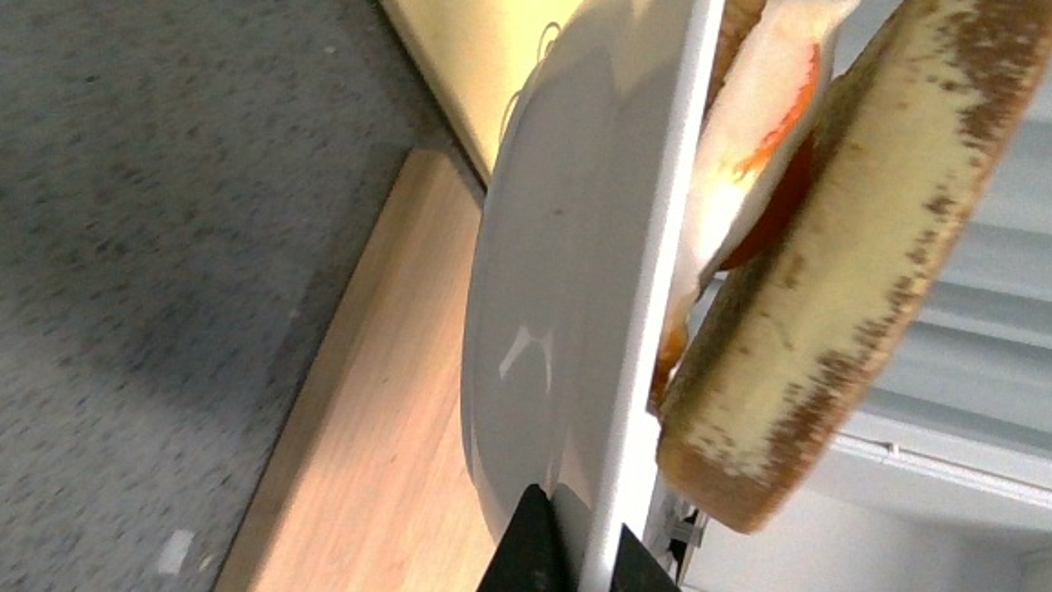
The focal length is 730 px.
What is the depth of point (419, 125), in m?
0.272
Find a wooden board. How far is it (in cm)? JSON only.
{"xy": [360, 554], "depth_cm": 28.5}
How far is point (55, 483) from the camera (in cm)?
17.1
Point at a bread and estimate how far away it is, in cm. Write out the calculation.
Location: (806, 322)
Edge pixels: (802, 203), (936, 276)
Span in pixels = √((936 − 802)² + (276 − 203)²) = 153 px
True span ≈ 2.1 cm
Depth = focal length × true span ÷ span in pixels = 730 × 2.1 ÷ 153 = 10.0 cm
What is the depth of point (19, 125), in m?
0.144
